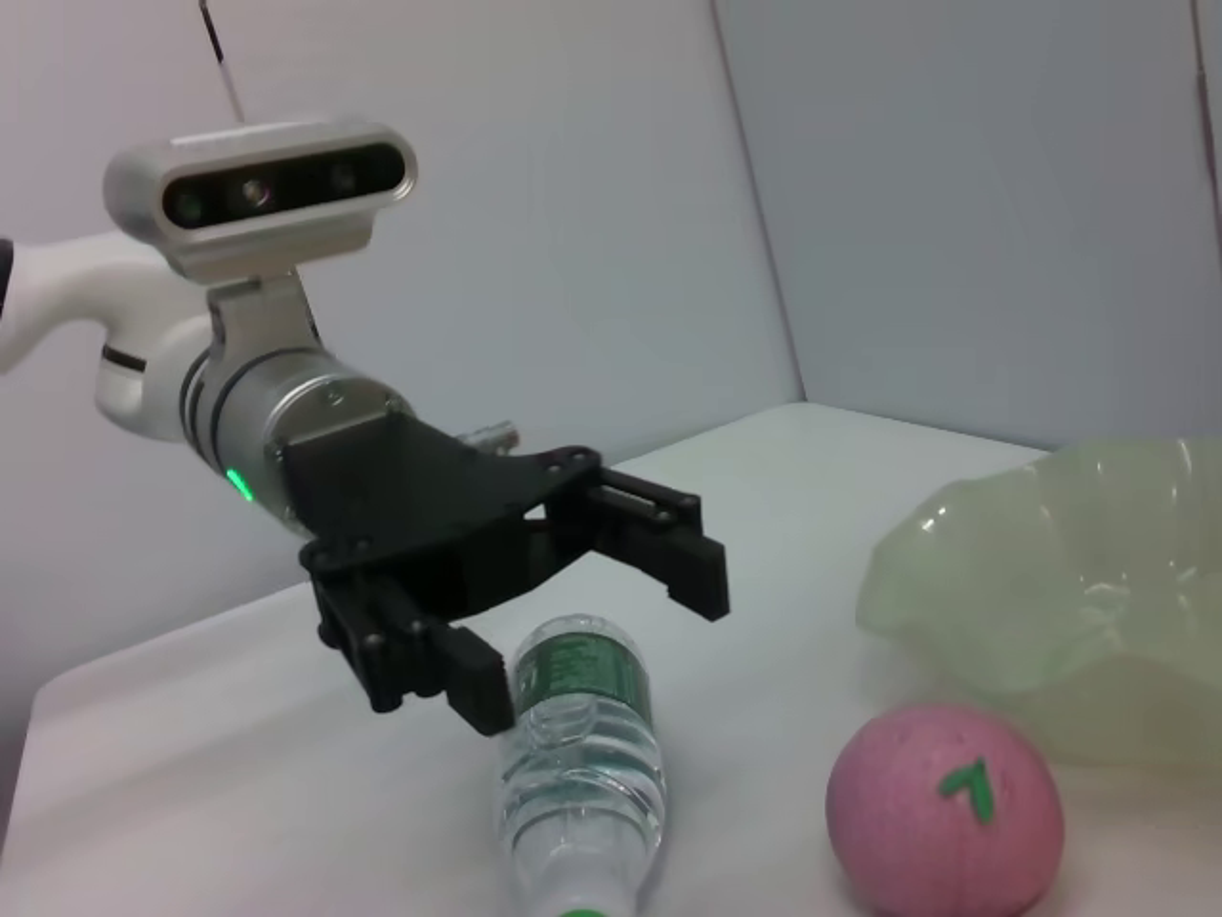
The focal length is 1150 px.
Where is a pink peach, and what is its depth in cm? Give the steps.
Position in the image: (944, 803)
Endpoints: (827, 810), (1060, 810)
Size in pixels = 1060 - 827 = 233 px
Actual size ~ 6.6 cm
Distance from the camera = focal length * actual size / size in pixels = 1150 * 6.6 / 233 = 32.6 cm
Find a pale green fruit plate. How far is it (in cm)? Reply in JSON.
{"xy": [1070, 591], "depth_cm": 50.1}
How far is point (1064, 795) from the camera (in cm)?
38.9
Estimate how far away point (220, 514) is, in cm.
83.3
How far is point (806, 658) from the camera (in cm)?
52.5
